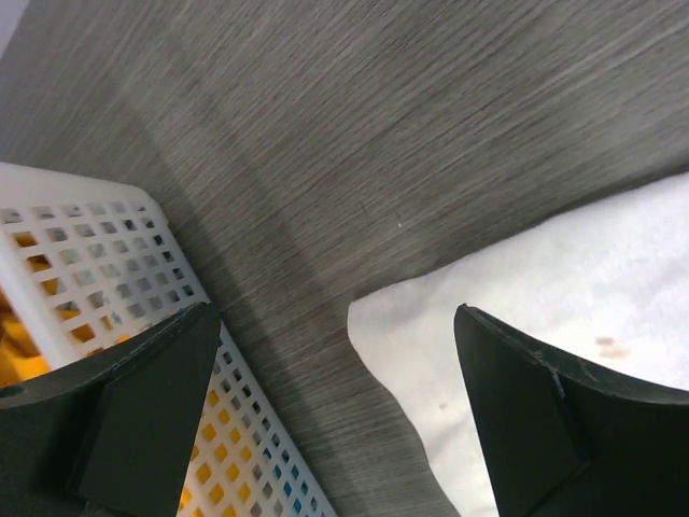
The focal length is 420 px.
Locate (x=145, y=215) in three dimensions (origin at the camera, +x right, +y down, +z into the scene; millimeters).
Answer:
(-108, -24, 227)

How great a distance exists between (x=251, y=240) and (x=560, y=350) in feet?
0.547

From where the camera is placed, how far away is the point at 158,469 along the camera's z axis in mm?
100

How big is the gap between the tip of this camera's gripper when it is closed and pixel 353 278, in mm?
60

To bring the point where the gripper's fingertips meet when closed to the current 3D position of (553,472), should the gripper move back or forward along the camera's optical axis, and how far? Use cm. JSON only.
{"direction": "back", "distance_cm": 6.8}

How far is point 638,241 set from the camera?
0.152m

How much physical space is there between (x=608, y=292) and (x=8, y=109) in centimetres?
37.0

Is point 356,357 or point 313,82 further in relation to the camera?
point 356,357

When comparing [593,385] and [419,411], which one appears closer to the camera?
[593,385]

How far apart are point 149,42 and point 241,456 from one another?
21.5cm

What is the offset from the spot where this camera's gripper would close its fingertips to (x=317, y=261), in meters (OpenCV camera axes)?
(-0.011, -0.018, 0.065)

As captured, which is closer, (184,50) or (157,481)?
(157,481)

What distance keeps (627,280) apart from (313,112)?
0.146m

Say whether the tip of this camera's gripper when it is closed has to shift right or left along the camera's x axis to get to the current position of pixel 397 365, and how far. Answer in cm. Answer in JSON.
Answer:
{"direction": "right", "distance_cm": 2.9}

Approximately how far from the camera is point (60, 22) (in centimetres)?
24.2

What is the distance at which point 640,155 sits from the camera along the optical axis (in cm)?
14.6

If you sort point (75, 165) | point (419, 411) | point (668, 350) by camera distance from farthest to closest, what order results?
point (75, 165)
point (419, 411)
point (668, 350)

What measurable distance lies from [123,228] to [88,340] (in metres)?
0.067

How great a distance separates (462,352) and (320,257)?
0.308ft

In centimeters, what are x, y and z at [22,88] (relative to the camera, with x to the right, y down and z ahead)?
(-21.0, -11.2, 27.1)

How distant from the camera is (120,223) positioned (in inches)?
8.11

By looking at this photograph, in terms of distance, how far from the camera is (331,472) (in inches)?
9.88

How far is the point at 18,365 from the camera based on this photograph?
0.626ft

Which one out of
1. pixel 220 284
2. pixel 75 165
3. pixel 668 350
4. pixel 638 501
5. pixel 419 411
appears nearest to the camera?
pixel 638 501

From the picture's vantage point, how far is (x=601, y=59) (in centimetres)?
14.3

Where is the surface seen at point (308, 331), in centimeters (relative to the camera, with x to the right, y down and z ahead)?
(-2.0, 3.8, 22.8)

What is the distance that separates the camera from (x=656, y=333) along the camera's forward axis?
158 millimetres
